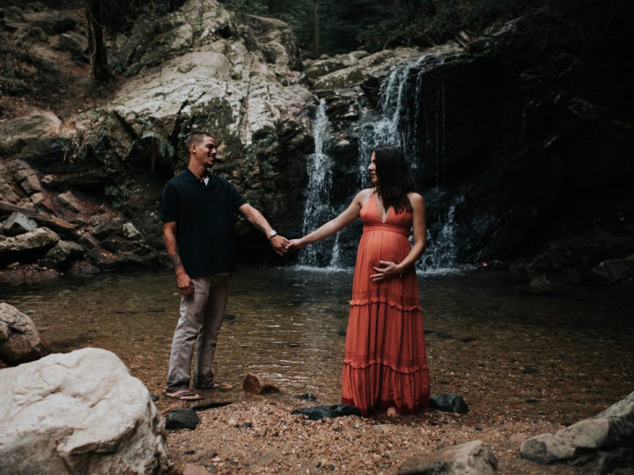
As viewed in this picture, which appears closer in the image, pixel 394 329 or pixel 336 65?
pixel 394 329

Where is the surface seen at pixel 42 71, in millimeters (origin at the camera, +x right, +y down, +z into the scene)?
(-9615, -5816, 16517)

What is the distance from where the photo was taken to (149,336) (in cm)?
623

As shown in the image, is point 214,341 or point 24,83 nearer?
point 214,341

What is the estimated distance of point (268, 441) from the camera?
328 cm

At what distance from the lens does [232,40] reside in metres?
17.1

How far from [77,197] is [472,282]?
36.9ft

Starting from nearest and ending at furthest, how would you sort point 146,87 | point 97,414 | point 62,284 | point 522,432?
point 97,414 → point 522,432 → point 62,284 → point 146,87

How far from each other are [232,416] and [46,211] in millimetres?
11765

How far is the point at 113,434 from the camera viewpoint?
247cm

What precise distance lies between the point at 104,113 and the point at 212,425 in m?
13.0

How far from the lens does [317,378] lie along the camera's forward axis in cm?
479

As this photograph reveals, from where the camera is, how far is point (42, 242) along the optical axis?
11638 mm

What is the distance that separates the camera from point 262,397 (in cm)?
419

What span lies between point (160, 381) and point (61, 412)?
2.13 metres

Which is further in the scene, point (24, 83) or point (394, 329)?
point (24, 83)

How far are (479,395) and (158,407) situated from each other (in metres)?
2.80

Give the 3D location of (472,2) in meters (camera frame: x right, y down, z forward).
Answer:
(5.41, -8.17, 16.55)

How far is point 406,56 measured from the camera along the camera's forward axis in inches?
700

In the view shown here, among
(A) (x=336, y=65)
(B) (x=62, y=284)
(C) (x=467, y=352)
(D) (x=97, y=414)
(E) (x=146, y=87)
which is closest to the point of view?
(D) (x=97, y=414)

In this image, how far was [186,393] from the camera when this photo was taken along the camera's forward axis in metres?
4.06

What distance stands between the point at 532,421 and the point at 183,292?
9.79 feet

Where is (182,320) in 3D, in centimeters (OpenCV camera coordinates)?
(-117, 72, 413)
